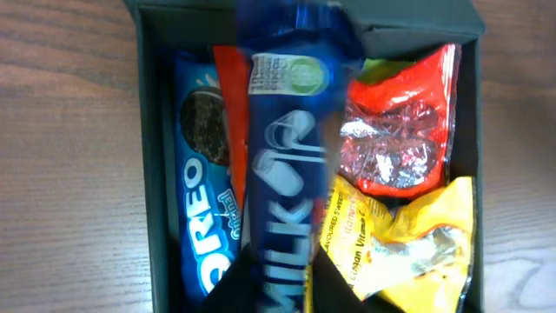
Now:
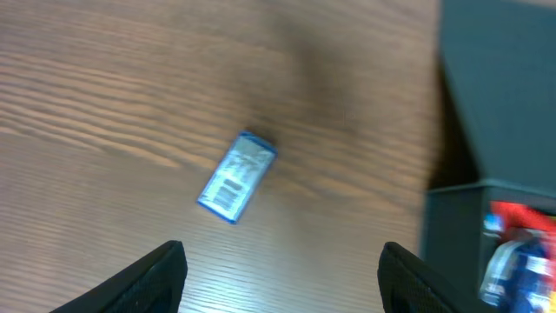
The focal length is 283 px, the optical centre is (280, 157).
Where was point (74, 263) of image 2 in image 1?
out of view
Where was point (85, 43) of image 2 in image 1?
out of view
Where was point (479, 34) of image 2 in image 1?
out of view
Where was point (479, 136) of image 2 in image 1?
out of view
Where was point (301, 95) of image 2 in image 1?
out of view
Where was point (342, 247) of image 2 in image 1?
[37, 162]
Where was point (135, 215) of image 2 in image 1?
out of view
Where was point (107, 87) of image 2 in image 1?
out of view
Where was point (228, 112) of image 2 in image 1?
out of view
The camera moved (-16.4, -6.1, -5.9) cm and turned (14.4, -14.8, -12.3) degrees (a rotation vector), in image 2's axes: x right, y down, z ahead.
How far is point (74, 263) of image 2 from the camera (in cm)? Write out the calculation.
Same point in image 1: out of view, so can't triangulate
Depth by eye: about 25.1 cm
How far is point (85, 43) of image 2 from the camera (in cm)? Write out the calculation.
Same point in image 1: out of view, so can't triangulate
Depth by eye: about 29.1 cm
